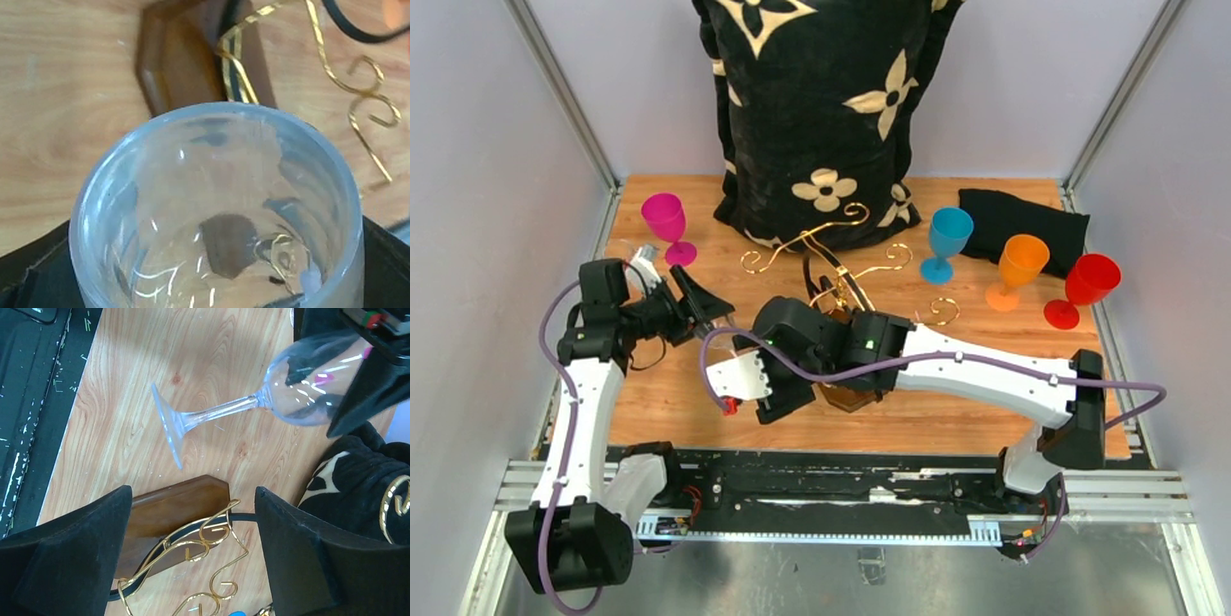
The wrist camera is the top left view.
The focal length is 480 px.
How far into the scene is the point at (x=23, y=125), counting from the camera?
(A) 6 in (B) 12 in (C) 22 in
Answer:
B
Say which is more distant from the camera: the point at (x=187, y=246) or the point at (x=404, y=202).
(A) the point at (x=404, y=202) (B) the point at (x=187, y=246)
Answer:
A
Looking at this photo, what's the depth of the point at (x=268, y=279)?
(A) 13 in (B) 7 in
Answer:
B
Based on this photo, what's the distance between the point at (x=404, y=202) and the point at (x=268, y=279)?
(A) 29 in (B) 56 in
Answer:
A
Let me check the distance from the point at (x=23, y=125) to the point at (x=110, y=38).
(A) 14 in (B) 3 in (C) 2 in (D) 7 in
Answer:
B
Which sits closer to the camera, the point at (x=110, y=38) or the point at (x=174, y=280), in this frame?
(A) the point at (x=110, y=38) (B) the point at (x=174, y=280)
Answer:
B
